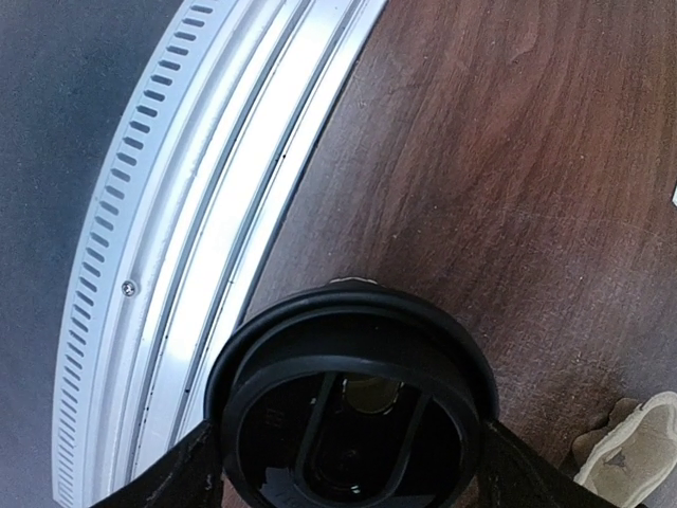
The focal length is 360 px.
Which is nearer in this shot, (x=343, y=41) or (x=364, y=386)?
(x=364, y=386)

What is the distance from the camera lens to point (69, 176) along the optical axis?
7.72 inches

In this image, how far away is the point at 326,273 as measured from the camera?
0.659ft

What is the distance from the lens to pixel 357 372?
78mm

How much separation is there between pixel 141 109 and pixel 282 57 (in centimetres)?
9.7

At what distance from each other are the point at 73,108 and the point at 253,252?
17.5 centimetres

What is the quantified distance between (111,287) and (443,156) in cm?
22.4

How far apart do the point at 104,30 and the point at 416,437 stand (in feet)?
1.004

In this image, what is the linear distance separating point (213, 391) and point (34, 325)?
0.771 ft

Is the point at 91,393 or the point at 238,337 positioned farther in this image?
the point at 91,393

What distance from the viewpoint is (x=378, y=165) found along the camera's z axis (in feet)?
0.643

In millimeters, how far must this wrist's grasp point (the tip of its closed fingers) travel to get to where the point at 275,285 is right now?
122

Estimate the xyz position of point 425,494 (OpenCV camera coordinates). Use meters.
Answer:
(0.025, 0.074, 0.090)

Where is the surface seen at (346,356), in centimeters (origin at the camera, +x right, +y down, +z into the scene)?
(0.1, 2.3, 7.8)

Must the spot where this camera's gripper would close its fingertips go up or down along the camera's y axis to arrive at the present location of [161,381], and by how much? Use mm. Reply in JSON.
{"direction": "down", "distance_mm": 32}

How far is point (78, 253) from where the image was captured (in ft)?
0.657

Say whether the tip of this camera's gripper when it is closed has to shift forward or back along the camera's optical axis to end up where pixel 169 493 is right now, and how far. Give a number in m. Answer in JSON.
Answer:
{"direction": "back", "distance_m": 0.034}

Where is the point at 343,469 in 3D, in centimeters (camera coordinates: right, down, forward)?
(0.0, 6.3, 9.1)

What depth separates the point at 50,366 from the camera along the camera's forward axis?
208mm

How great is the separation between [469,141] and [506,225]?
54 mm

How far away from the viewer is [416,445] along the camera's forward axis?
89 mm

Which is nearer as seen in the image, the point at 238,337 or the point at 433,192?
the point at 238,337

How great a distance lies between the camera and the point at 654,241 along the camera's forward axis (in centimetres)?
19.5

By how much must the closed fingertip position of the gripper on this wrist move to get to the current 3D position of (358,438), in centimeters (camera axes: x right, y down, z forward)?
(0.2, -0.2, 0.0)

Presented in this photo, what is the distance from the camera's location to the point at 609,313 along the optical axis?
200 millimetres
